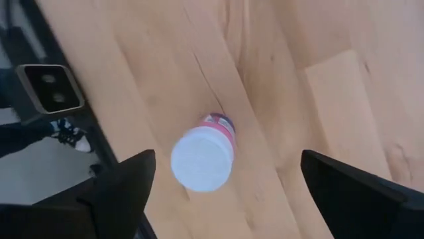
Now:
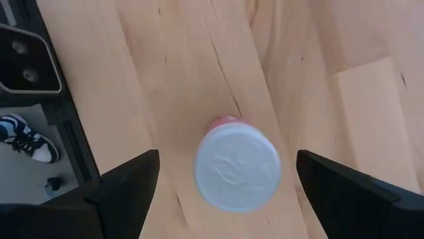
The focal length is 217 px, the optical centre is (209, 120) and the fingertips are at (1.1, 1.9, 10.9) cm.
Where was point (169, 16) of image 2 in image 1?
[157, 35]
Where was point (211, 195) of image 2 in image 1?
[184, 179]
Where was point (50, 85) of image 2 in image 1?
[73, 103]
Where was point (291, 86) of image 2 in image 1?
[264, 83]
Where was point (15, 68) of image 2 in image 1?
[47, 95]
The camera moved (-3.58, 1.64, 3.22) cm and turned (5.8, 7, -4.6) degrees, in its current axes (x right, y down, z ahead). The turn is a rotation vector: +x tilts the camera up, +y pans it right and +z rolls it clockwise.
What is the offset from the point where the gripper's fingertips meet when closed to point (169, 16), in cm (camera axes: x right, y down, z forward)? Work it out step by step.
In image 1: (157, 35)
Lens distortion: small
Without the rotation = (157, 35) rotated by (-5.8, -7, 4.6) degrees = (137, 52)
Shift in y = 52 - 16 = 36 px
Pixels from centre = 52 - 120 = -68 px
Depth = (focal length * move down - pixels from centre * move ahead) / shift = (217 * 1.64 - (-68) * 3.22) / 36 = (355.88 - (-218.96)) / 36 = 574.84 / 36 = 16.0 cm
Right of the camera = (x - centre x) * depth / focal length = (169 - 209) * 16.0 / 217 = -2.9 cm
Down from the camera = (y - centre y) * depth / focal length = (16 - 120) * 16.0 / 217 = -7.7 cm
From the fingertips = (right, down, depth) - fingertips = (-2.9, -7.7, 16.0) - (1.1, 1.9, 10.9) = (-4.0, -9.6, 5.1) cm
Is that point where the fingertips would close? no
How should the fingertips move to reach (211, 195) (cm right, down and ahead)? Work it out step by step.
In image 1: (184, 179)
Lens distortion: small
Without the rotation = (184, 179) rotated by (-5.8, -7, 4.6) degrees = (149, 202)
Shift in x = 149 - 211 = -62 px
Pixels from centre = 149 - 209 = -60 px
Depth = (focal length * move right - pixels from centre * move ahead) / shift = (217 * (-3.58) - (-60) * 3.22) / (-62) = (-776.86 - (-193.2)) / (-62) = -583.66 / (-62) = 9.4 cm
Right of the camera = (x - centre x) * depth / focal length = (211 - 209) * 9.4 / 217 = 0.1 cm
Down from the camera = (y - centre y) * depth / focal length = (195 - 120) * 9.4 / 217 = 3.2 cm
From the fingertips = (right, down, depth) - fingertips = (0.1, 3.2, 9.4) - (1.1, 1.9, 10.9) = (-1.0, 1.3, -1.5) cm
Is that point where the fingertips would close? yes
